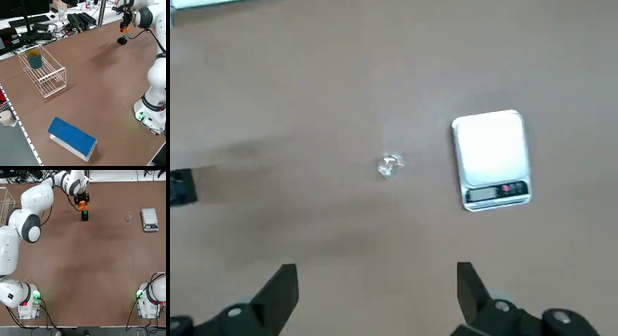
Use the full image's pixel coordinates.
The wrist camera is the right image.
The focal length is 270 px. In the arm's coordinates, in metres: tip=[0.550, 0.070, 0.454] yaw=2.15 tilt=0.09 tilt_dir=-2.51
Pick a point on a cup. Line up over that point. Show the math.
Cup: at (389, 166)
Spot straight below the gripper: (392, 189)
Error right in the picture ≈ -0.007 m
Error up in the picture ≈ 0.051 m
Picture right, in the arm's axes = (cos(yaw), sin(yaw)) = (cos(2.15), sin(2.15)) = (-0.547, 0.837)
Picture up, in the arm's axes = (-sin(yaw), cos(yaw)) = (-0.837, -0.547)
Move = error right × picture right + error up × picture up = -0.007 × (-0.547, 0.837) + 0.051 × (-0.837, -0.547) = (-0.039, -0.034) m
New position = tip + move = (0.550, 0.070) + (-0.039, -0.034) = (0.511, 0.036) m
Distance to move = √((-0.039)² + (-0.034)²) = 0.052 m
Lined up before moving (within 0.02 m)? 0.052 ≥ 0.02, so no
